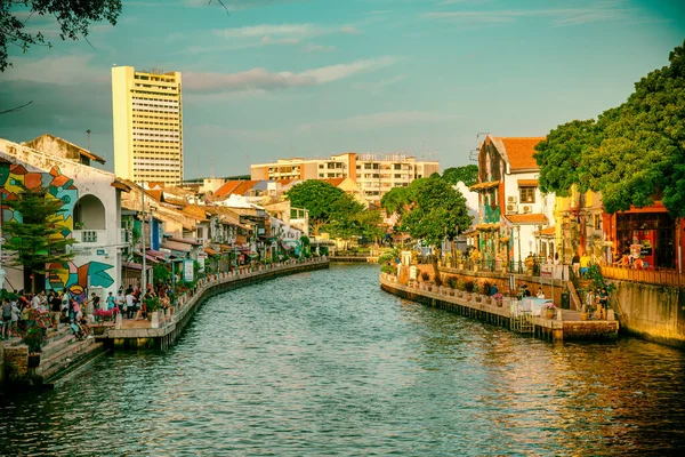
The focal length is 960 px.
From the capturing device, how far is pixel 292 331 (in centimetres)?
5812

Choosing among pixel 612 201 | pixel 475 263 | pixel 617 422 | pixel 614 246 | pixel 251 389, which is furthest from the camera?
pixel 475 263

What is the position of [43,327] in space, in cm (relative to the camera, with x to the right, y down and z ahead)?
(-1149, 380, 3684)

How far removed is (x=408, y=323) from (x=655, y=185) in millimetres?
21111

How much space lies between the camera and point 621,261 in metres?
52.0

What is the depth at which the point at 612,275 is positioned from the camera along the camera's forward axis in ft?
166

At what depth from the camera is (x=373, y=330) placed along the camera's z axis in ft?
192

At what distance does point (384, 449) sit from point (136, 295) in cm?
2868

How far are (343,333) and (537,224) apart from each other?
26684 millimetres

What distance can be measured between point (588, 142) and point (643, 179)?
38.5 ft

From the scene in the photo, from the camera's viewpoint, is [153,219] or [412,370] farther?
[153,219]

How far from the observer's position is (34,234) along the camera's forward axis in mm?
50000

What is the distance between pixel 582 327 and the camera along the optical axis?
157 ft

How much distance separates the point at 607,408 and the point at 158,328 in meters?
22.7

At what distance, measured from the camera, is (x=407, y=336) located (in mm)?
55031

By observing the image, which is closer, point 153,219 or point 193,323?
point 193,323

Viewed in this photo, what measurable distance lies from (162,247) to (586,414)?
5250 centimetres

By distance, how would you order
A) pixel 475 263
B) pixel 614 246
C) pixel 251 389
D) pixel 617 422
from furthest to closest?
pixel 475 263 > pixel 614 246 > pixel 251 389 > pixel 617 422

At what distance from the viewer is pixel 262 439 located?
97.2 feet

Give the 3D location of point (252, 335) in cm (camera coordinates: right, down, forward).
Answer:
(-529, 630, 5653)

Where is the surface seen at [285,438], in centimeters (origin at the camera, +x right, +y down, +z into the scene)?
(-176, 652, 2980)

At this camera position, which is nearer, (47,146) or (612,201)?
(612,201)

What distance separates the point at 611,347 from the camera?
45.5 meters
